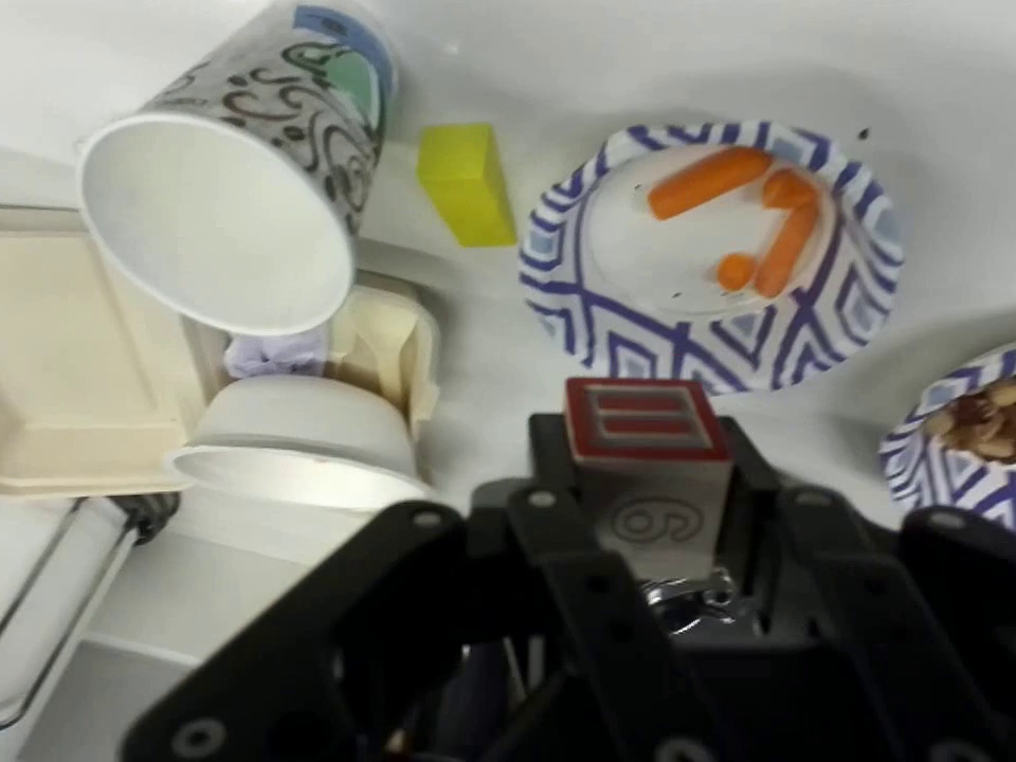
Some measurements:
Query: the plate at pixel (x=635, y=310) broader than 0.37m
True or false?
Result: false
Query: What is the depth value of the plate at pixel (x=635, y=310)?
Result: 37.8cm
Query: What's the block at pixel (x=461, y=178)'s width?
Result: 3.4cm
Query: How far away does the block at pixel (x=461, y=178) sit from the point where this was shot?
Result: 32.0cm
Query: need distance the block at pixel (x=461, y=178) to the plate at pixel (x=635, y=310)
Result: 11.3cm
